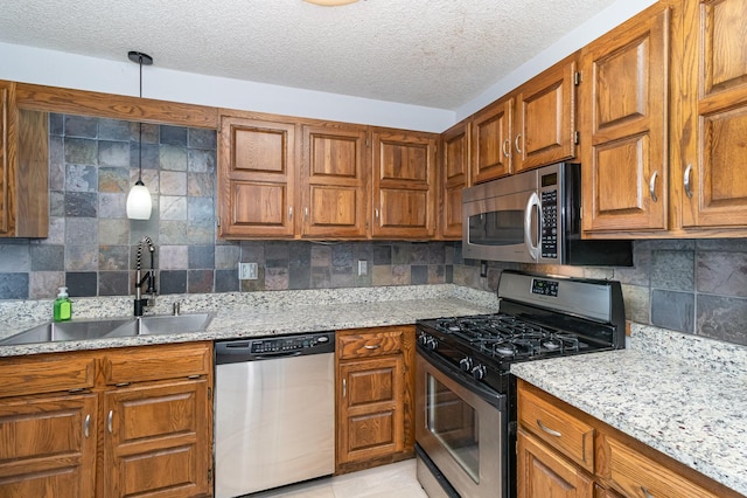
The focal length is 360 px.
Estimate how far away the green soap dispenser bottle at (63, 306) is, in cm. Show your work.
Opposite edges: (62, 286), (62, 321)
Physical size ≈ 20.6 cm
Size in the image = 321 - 286 = 35 px
Distance from the camera = focal length * physical size / size in the image = 360 * 20.6 / 35 = 211.9 cm
